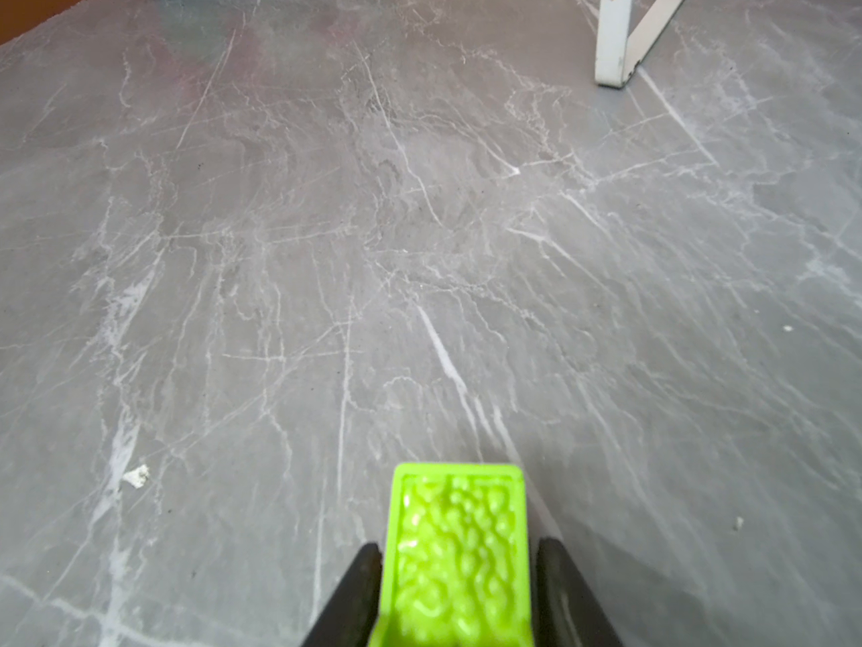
Quick one: lateral offset from the jaws to the green truck at (458,577)? In centimetres, please. -> left by 0.1
Range to the green truck at (458,577)? In centimetres, please. Digits only. -> 7.6
